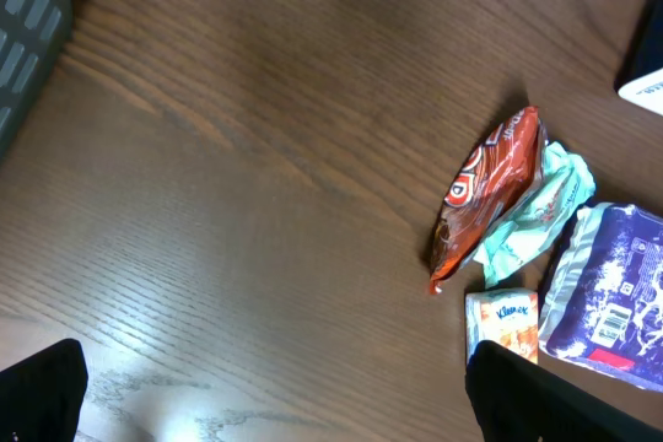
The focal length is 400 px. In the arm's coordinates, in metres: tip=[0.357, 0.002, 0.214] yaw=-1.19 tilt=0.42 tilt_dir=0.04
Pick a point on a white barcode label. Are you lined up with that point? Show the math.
White barcode label: pixel (614, 319)
Spot straight below the gripper: (231, 246)
Error right in the picture ~ 0.289 m
Error up in the picture ~ -0.050 m
Picture right, in the arm's axes = (cos(yaw), sin(yaw)) = (cos(-1.19), sin(-1.19)) = (0.372, -0.928)
Picture up, in the arm's axes = (-sin(yaw), cos(yaw)) = (0.928, 0.372)
Move = error right * picture right + error up * picture up = 0.289 * (0.372, -0.928) + (-0.050) * (0.928, 0.372) = (0.061, -0.287) m
Goal = tip + move = (0.357, 0.002) + (0.061, -0.287) = (0.418, -0.285) m
Distance to move = sqrt(0.061**2 + (-0.287)**2) = 0.293 m
Lined up (within 0.02 m)? 0.293 >= 0.02, so no
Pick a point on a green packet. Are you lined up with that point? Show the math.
Green packet: pixel (519, 237)
Spot straight below the gripper: (231, 246)
Error right in the picture ~ 0.217 m
Error up in the picture ~ 0.012 m
Picture right, in the arm's axes = (cos(yaw), sin(yaw)) = (cos(-1.19), sin(-1.19)) = (0.372, -0.928)
Picture up, in the arm's axes = (-sin(yaw), cos(yaw)) = (0.928, 0.372)
Move = error right * picture right + error up * picture up = 0.217 * (0.372, -0.928) + 0.012 * (0.928, 0.372) = (0.092, -0.197) m
Goal = tip + move = (0.357, 0.002) + (0.092, -0.197) = (0.449, -0.195) m
Distance to move = sqrt(0.092**2 + (-0.197)**2) = 0.217 m
Lined up (within 0.02 m)? 0.217 >= 0.02, so no
